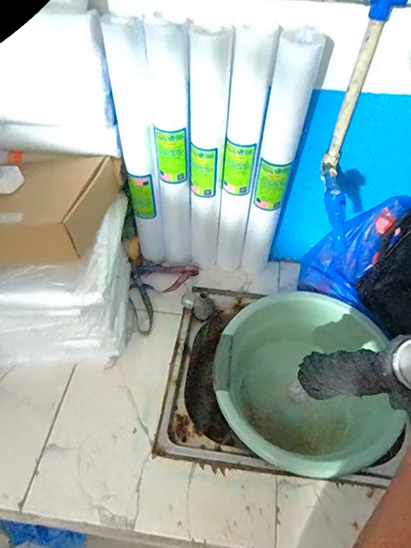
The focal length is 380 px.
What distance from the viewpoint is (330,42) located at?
55.6 cm

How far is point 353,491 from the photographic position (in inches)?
23.95

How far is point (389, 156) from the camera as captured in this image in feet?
2.29

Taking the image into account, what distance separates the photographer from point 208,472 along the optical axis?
629 mm

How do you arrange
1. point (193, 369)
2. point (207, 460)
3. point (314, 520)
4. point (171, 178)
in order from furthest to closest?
1. point (193, 369)
2. point (171, 178)
3. point (207, 460)
4. point (314, 520)

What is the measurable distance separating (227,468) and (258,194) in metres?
0.48

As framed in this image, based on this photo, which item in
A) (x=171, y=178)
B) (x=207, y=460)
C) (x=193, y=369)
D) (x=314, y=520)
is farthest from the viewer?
(x=193, y=369)

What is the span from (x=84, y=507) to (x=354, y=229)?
697 mm

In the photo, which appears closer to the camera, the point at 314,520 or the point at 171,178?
the point at 314,520

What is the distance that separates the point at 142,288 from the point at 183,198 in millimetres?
226

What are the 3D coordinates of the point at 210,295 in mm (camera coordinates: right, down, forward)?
(11, 49, 849)

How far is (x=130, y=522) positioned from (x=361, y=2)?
0.82 meters

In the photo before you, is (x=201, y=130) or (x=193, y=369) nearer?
(x=201, y=130)

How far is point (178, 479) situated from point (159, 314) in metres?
0.32

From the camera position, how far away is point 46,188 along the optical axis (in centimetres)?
62.9

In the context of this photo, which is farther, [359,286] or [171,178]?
[359,286]

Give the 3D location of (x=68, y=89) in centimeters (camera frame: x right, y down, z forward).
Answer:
(-22.4, -30.2, 61.6)

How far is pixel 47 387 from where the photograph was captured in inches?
28.23

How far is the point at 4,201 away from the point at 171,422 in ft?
1.56

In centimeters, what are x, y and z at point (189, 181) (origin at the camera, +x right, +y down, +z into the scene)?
(-3.0, -17.4, 71.5)

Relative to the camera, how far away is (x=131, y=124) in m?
0.65

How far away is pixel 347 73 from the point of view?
22.80 inches

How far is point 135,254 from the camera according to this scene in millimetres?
867
